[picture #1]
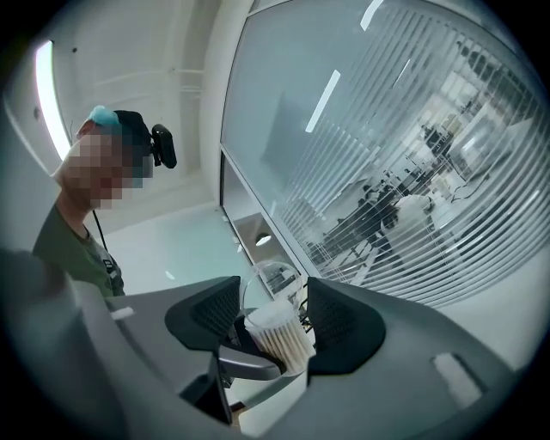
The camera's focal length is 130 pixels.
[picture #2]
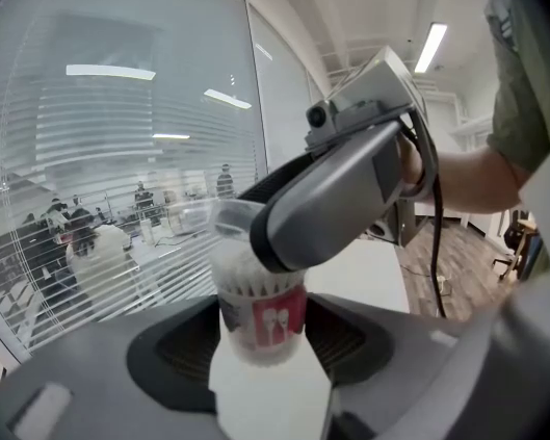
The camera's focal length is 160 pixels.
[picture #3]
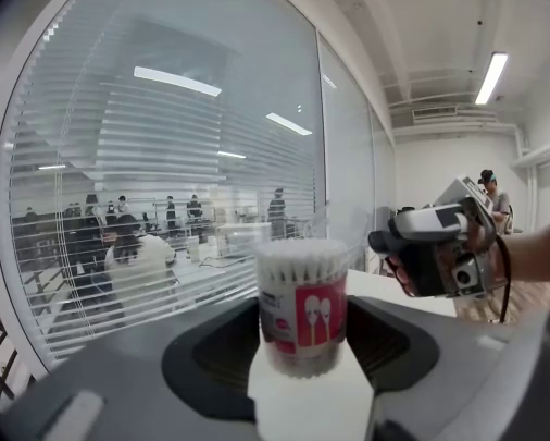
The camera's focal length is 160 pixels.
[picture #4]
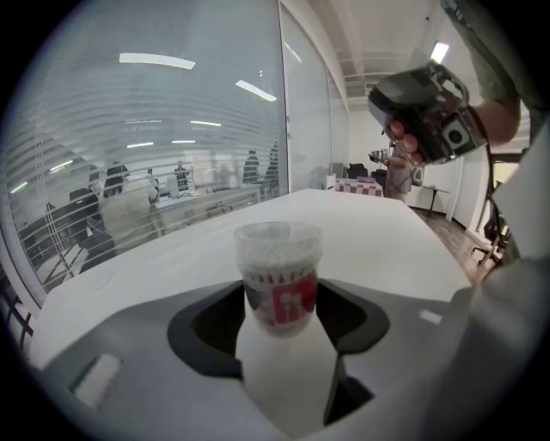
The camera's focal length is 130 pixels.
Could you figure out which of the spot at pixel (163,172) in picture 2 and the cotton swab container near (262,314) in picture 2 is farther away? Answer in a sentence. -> Between the spot at pixel (163,172) in picture 2 and the cotton swab container near (262,314) in picture 2, the greater distance from the camera belongs to the spot at pixel (163,172) in picture 2.
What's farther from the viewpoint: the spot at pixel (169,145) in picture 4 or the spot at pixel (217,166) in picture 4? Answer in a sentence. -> Comparing the spot at pixel (169,145) in picture 4 with the spot at pixel (217,166) in picture 4, the object at greater depth is the spot at pixel (217,166) in picture 4.
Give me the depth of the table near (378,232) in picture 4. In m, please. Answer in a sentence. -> From the lens, the table near (378,232) in picture 4 is about 0.26 meters away.
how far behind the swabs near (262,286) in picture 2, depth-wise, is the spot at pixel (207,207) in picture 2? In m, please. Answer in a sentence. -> Compared with the swabs near (262,286) in picture 2, the spot at pixel (207,207) in picture 2 is farther from the lens by 0.42 meters.
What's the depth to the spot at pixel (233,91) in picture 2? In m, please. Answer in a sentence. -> From the lens, the spot at pixel (233,91) in picture 2 is about 0.52 meters away.
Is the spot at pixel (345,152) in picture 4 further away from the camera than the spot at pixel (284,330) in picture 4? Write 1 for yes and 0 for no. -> 1
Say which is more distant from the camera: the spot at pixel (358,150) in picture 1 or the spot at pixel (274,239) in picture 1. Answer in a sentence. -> Checking the spot at pixel (358,150) in picture 1 against the spot at pixel (274,239) in picture 1, the farther from the camera turns out to be the spot at pixel (274,239) in picture 1.
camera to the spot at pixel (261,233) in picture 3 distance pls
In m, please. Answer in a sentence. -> The range from the camera to the spot at pixel (261,233) in picture 3 is 0.53 meters.
